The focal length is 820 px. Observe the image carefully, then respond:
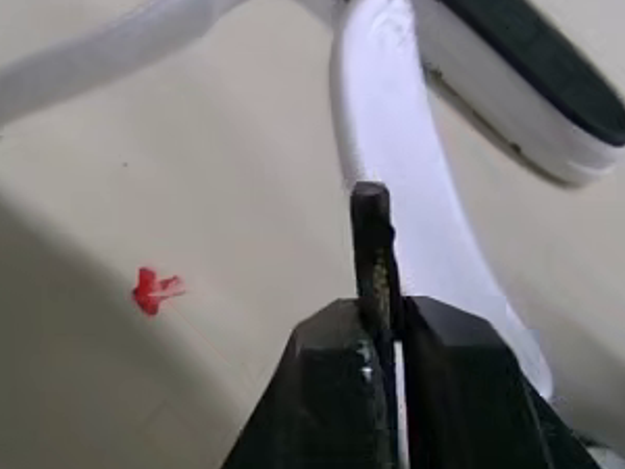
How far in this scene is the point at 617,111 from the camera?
1.221 ft

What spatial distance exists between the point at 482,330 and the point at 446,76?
0.284 metres

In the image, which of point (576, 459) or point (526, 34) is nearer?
point (576, 459)

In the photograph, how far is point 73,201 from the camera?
0.643ft

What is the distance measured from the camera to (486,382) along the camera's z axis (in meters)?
0.072

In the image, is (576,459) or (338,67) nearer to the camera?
(576,459)

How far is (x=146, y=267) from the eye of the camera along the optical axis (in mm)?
196

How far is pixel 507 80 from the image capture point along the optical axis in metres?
0.346

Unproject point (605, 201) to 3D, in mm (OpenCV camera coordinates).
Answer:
(137, -15, 382)

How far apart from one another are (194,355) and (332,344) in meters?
0.111

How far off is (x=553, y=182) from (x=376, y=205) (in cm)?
28.9

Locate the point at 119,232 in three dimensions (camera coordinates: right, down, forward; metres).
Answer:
(-0.046, 0.000, 0.198)

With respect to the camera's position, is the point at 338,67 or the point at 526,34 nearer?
the point at 338,67

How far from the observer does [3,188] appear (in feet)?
0.609

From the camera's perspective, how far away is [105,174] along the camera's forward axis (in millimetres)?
208

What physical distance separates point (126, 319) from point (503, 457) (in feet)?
0.425

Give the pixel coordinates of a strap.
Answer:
[394,128]

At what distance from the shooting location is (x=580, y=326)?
29.4cm
